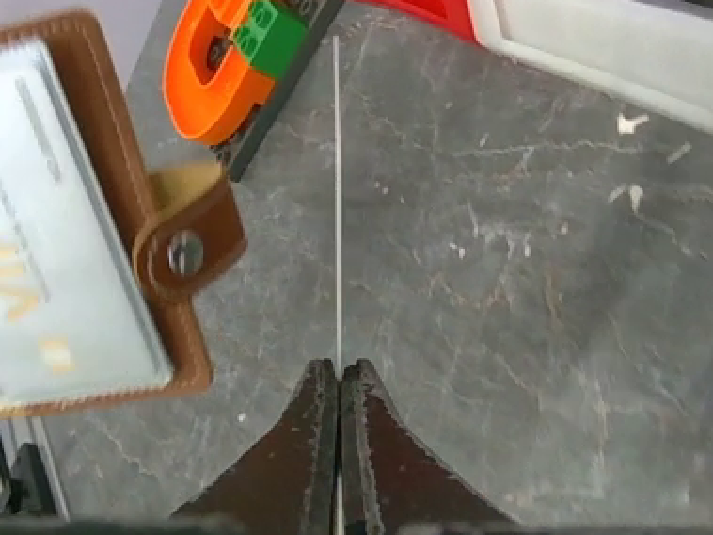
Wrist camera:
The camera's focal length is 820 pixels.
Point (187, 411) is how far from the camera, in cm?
43.7 cm, roughly.
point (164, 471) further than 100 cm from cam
no
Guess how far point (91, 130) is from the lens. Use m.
0.189 m.
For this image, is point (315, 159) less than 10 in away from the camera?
no
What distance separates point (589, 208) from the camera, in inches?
Somewhere near 10.2 in.
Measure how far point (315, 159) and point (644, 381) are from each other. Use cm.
roughly 21.7 cm
